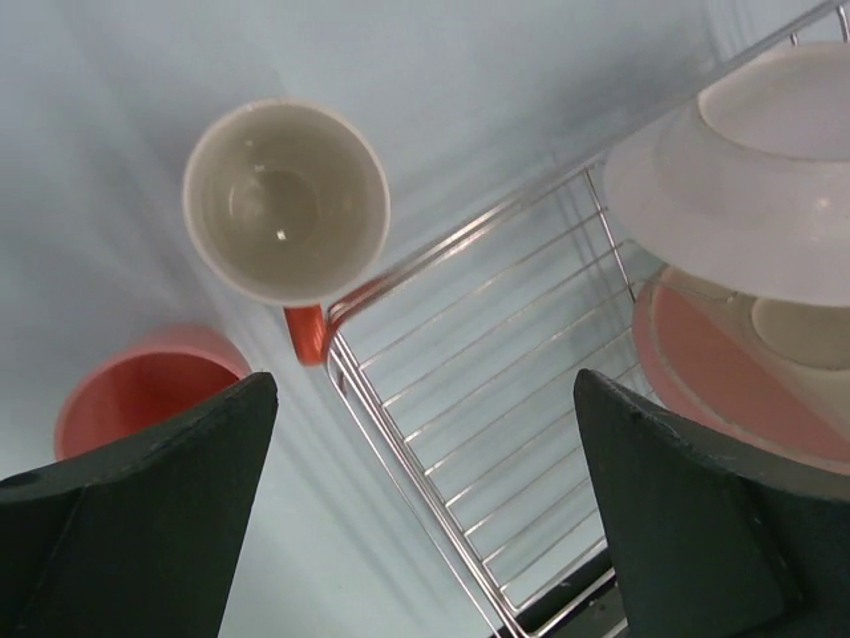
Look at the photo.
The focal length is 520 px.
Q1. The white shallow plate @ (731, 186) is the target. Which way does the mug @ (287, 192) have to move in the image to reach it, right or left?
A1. Right

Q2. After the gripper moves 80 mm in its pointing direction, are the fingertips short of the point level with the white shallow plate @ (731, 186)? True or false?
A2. True

